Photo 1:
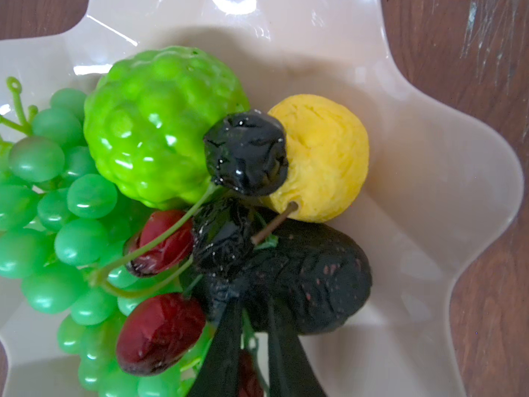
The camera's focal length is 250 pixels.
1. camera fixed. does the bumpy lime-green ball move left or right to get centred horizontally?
right
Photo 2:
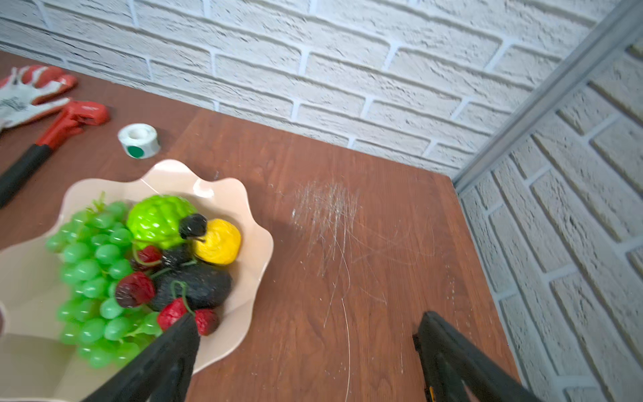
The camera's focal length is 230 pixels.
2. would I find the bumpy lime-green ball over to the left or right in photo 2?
left
